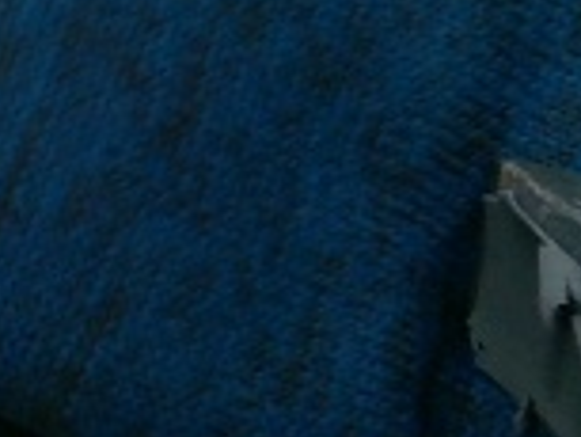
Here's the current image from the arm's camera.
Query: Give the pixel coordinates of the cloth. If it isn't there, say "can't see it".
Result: <275, 93>
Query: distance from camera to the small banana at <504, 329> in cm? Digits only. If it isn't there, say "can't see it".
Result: can't see it
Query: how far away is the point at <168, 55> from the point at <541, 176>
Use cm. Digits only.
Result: 4.7
